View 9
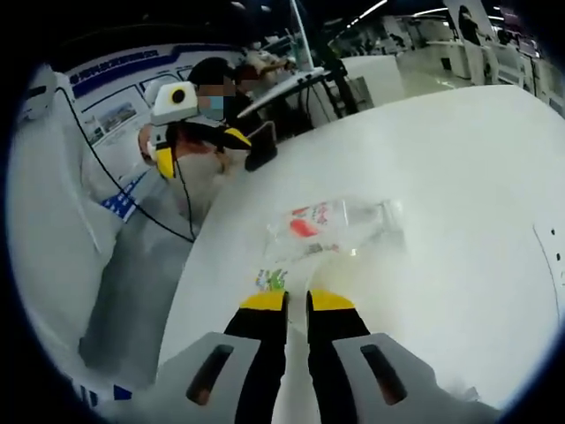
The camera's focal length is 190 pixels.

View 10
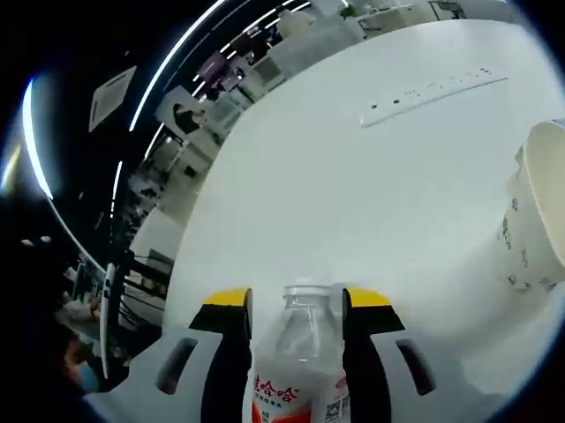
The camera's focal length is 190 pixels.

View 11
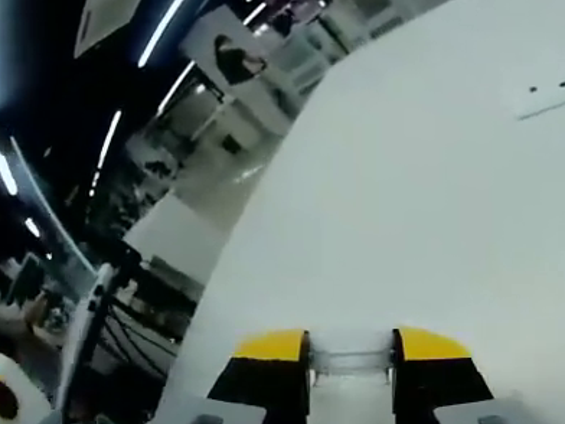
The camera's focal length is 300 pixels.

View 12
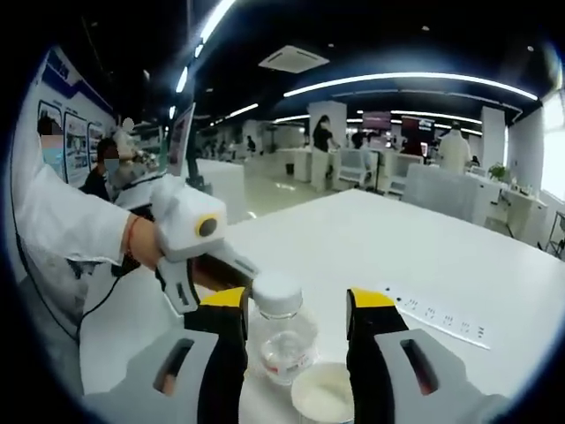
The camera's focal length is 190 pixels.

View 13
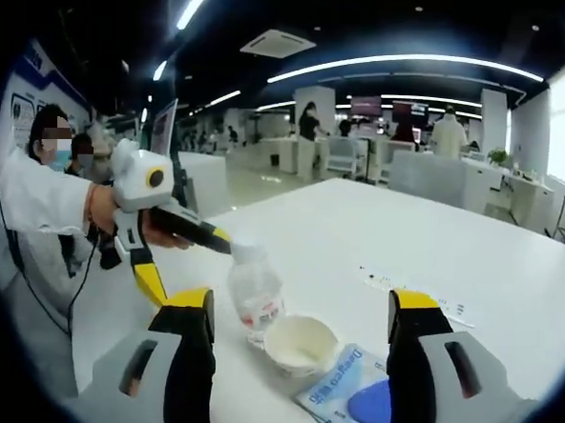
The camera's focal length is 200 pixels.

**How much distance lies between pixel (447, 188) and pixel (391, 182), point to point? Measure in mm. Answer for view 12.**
About 1483 millimeters.

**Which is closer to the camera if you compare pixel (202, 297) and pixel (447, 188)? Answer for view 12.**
Pixel (202, 297).

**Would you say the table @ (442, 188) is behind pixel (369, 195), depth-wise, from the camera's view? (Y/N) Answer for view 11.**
N.

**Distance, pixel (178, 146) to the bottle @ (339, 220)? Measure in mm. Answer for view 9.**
About 274 millimeters.

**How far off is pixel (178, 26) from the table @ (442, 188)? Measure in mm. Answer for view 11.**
About 5191 millimeters.

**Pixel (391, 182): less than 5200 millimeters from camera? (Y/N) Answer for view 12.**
Y.

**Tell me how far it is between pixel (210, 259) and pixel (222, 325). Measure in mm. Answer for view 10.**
About 231 millimeters.

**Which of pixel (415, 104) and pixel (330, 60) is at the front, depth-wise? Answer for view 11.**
Pixel (415, 104).

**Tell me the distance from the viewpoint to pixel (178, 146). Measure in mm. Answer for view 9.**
About 256 millimeters.

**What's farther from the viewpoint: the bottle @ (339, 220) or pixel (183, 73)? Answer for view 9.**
Pixel (183, 73).

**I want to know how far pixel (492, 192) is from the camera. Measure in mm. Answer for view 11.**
About 188 millimeters.

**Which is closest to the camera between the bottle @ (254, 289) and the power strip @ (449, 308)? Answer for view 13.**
The bottle.

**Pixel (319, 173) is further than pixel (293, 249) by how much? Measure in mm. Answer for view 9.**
About 150 millimeters.

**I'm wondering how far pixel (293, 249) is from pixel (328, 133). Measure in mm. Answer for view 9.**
About 352 millimeters.

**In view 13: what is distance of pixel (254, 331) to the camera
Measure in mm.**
About 207 millimeters.

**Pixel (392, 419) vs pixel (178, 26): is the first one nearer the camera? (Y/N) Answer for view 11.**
Y.

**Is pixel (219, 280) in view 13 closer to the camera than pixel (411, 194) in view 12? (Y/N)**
Y.

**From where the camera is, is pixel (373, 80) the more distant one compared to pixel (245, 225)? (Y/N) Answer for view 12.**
Y.

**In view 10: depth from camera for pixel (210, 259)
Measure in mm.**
About 269 millimeters.

